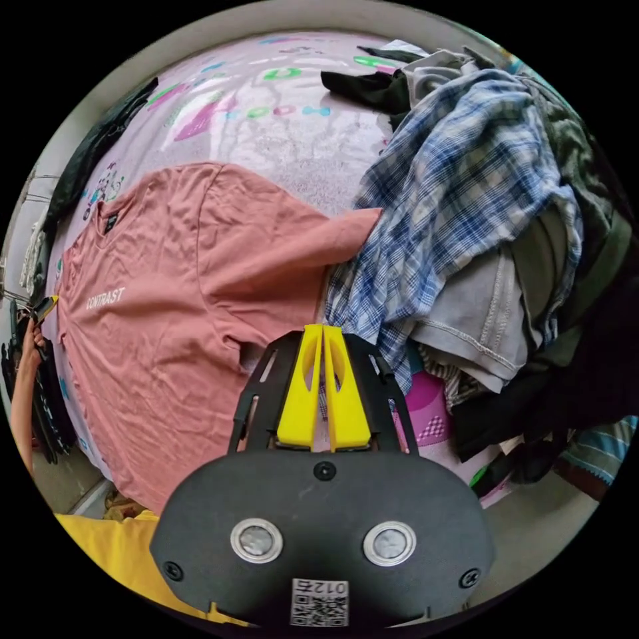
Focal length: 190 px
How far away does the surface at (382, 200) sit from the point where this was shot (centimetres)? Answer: 16.0 cm
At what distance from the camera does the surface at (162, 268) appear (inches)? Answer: 6.6 in
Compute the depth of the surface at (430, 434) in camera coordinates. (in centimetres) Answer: 20.2 cm
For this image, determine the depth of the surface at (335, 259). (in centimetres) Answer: 15.5 cm
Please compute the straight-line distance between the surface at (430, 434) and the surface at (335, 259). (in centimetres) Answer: 24.9 cm
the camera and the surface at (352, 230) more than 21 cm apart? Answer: no
